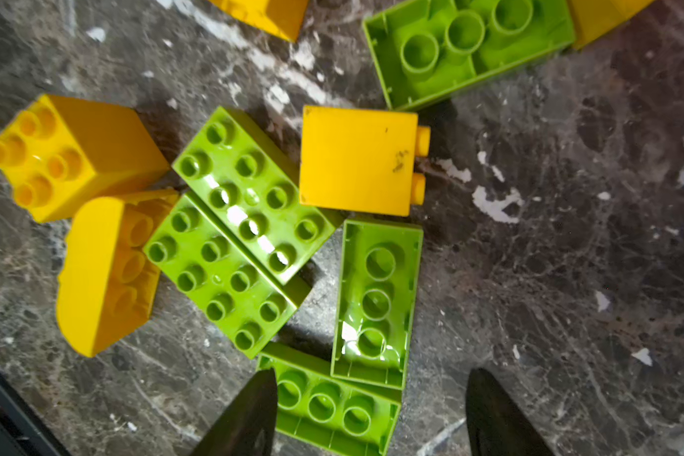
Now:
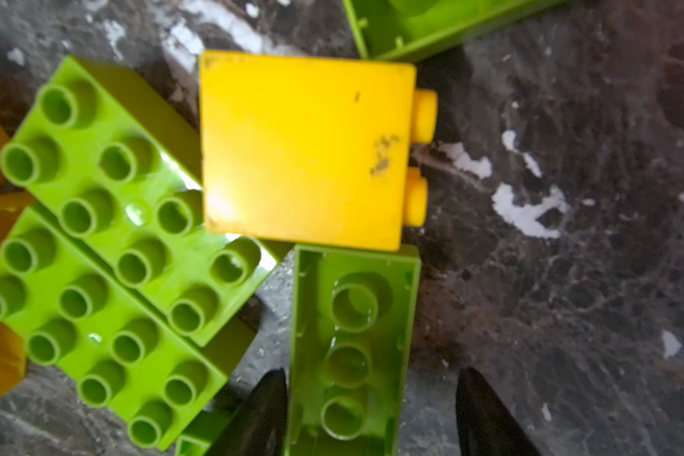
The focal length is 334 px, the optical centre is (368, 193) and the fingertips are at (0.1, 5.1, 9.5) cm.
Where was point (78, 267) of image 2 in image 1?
[211, 231]
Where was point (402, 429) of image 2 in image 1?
[412, 362]
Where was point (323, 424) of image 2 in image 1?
[357, 348]
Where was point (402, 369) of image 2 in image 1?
[410, 306]
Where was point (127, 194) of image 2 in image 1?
[247, 186]
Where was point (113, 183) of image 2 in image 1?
[241, 178]
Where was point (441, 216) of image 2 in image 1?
[438, 207]
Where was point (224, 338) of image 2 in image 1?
[295, 283]
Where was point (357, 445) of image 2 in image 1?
[380, 365]
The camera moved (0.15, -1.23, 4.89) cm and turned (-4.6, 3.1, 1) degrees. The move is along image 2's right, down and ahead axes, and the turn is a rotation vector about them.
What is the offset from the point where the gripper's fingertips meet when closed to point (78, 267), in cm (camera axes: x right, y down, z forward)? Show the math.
Same point in image 1: (211, 231)
Lens distortion: small
Corrected for the turn = (211, 231) rotated by (4.6, -3.1, -1) degrees = (190, 208)
Parallax in x = 190 − 78 = 112 px
Pixels from centre = 190 − 368 = -178 px
Depth = (focal length × move right − pixels from centre × move ahead) ÷ parallax = (334 × 0.15 − (-178) × 4.89) ÷ 112 = (50.1 − (-870.42)) ÷ 112 = 920.52 ÷ 112 = 8.2 cm
Right of the camera = (x − centre x) × depth ÷ focal length = (78 − 368) × 8.2 ÷ 334 = -7.1 cm
Down from the camera = (y − centre y) × depth ÷ focal length = (267 − 193) × 8.2 ÷ 334 = 1.8 cm
From the fingertips = (right, down, depth) − fingertips = (-7.1, 1.8, 8.2) − (0.1, 5.1, 9.5) = (-7.2, -3.3, -1.3) cm
Would the fingertips close on that exact spot? no
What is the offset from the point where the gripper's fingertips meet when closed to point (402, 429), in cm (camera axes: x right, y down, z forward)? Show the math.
Same point in image 1: (412, 362)
Lens distortion: small
Corrected for the turn = (412, 362) rotated by (4.6, -3.1, -1) degrees = (395, 328)
Parallax in y = 328 − 429 = -101 px
Pixels from centre = 328 − 193 = 135 px
Depth = (focal length × move down − pixels from centre × move ahead) ÷ parallax = (334 × (-1.23) − 135 × 4.89) ÷ (-101) = (-410.82 − 660.15) ÷ (-101) = -1070.97 ÷ (-101) = 10.6 cm
Right of the camera ≈ 1.1 cm
Down from the camera ≈ 7.0 cm
From the fingertips = (right, down, depth) − fingertips = (1.1, 7.0, 10.6) − (0.1, 5.1, 9.5) = (1.0, 1.9, 1.1) cm
Would the fingertips close on that exact spot? no
